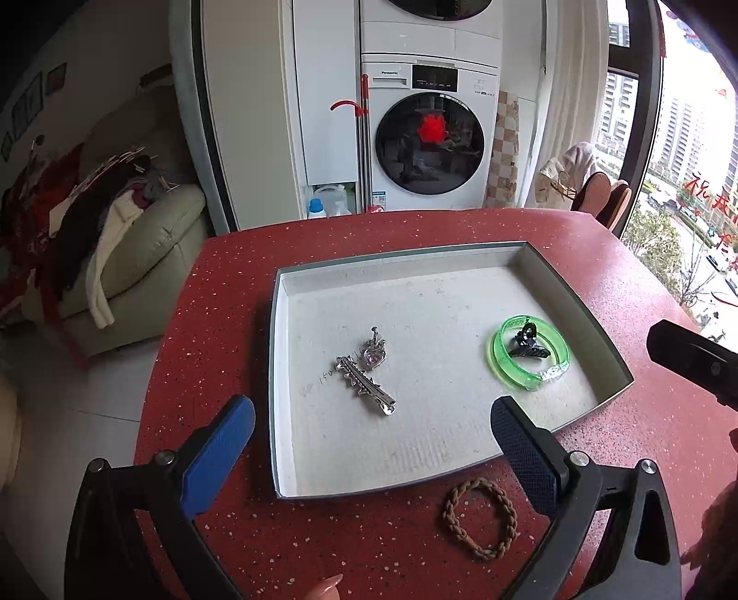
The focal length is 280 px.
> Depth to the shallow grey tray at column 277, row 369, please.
20.0 cm
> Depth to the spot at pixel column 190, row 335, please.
26.0 cm
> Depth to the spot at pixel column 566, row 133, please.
81.5 cm
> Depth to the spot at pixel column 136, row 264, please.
60.1 cm
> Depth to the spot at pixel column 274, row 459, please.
14.5 cm
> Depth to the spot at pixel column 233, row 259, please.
35.3 cm
